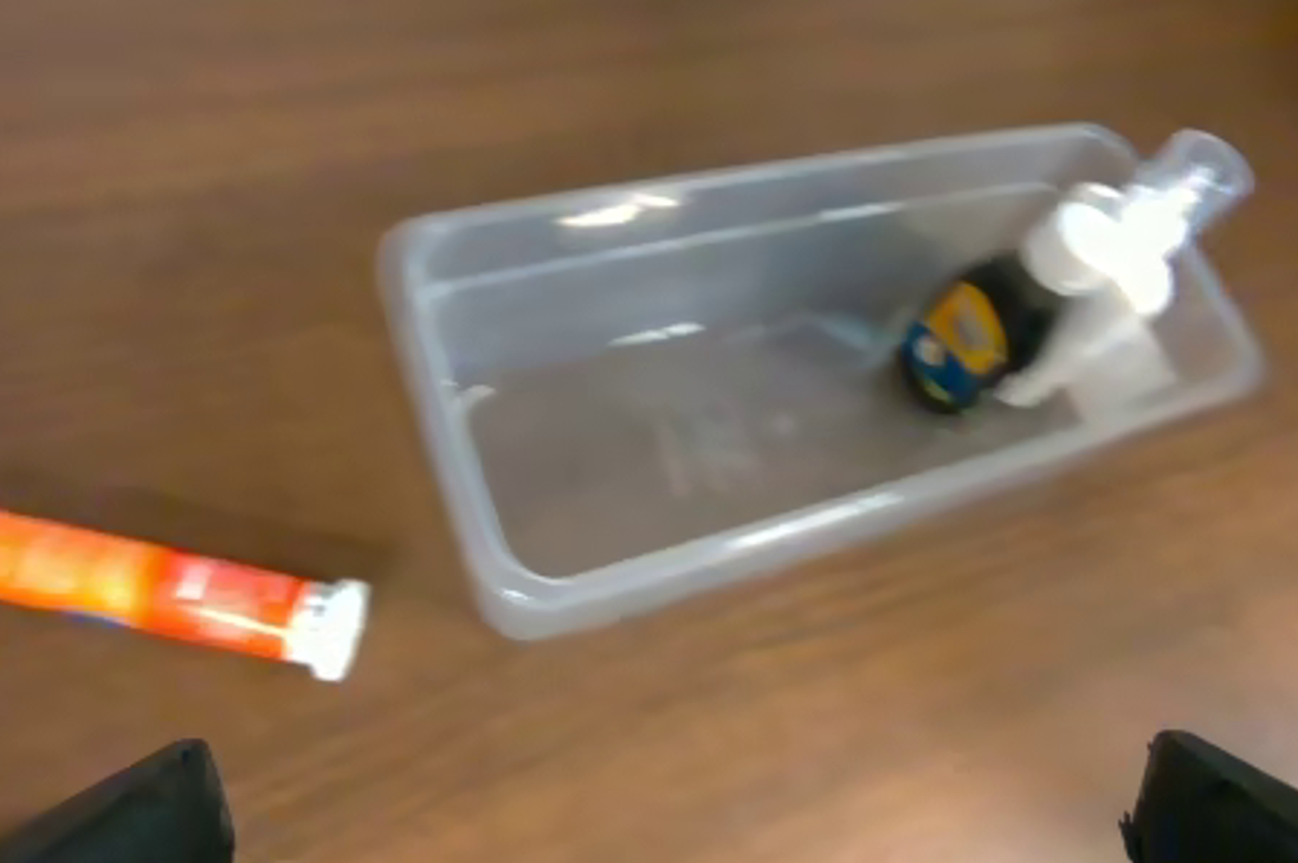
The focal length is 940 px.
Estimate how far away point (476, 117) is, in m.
0.450
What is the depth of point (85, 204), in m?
0.383
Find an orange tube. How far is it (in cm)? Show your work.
Position in the image: (105, 577)
Endpoints: (117, 623), (134, 540)
Size in pixels = √((134 − 117)² + (623 − 540)²) = 85 px
Real size ≈ 2.7 cm
Distance from the camera = focal length × real size ÷ size in pixels = 940 × 2.7 ÷ 85 = 29.9 cm
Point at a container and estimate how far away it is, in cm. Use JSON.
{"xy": [601, 514], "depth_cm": 38.1}
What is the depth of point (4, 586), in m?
0.299
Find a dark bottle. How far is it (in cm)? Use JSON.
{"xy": [963, 340], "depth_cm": 40.4}
